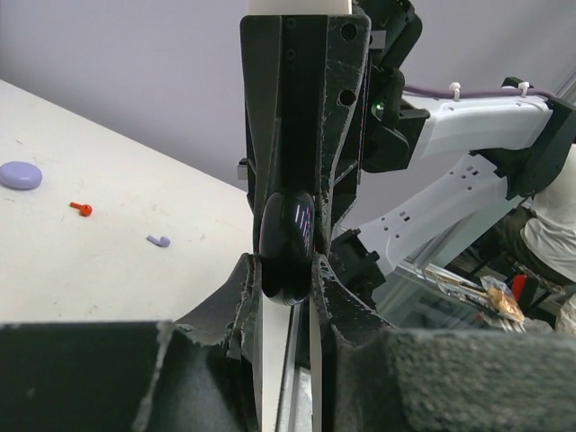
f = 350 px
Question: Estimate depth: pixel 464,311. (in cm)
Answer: About 82.2 centimeters.

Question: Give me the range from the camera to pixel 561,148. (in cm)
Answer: About 40.2 centimeters.

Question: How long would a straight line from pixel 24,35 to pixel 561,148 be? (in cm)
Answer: About 91.3 centimeters.

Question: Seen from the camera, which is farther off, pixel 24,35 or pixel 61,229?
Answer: Pixel 24,35.

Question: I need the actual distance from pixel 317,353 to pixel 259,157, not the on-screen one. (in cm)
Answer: About 10.0 centimeters.

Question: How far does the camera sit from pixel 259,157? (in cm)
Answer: About 16.7 centimeters.

